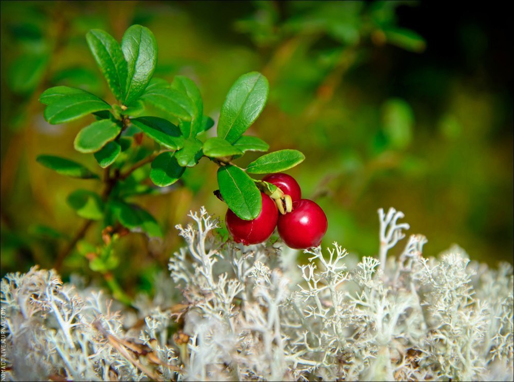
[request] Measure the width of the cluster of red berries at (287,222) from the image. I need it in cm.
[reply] 1.6 cm
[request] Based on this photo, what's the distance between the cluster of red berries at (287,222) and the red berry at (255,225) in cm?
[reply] 0.6 cm
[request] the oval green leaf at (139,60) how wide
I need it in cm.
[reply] 0.5 cm
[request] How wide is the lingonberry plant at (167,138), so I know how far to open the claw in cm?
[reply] 4.4 cm
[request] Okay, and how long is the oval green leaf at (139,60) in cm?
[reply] 1.2 cm
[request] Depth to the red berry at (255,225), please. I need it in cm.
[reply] 9.7 cm
